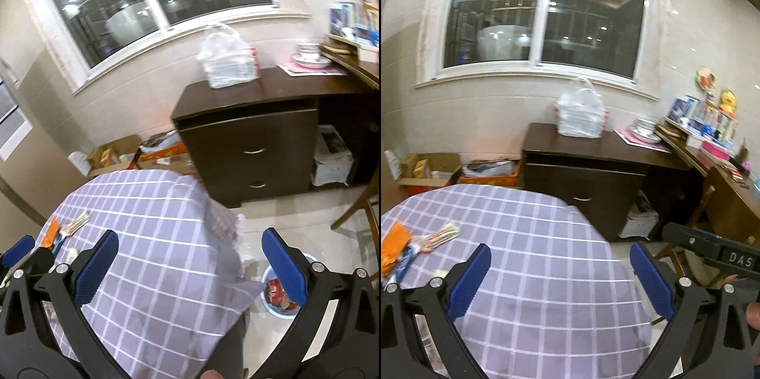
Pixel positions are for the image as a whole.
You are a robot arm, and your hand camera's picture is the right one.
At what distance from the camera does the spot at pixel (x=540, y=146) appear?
728 mm or so.
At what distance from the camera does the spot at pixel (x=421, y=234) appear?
234 mm or so.
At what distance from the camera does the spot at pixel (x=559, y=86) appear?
907 mm or so.
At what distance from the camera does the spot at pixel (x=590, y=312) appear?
200 mm or so.
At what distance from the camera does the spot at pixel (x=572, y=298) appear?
215 mm or so.
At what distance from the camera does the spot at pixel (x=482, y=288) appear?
198 mm or so.
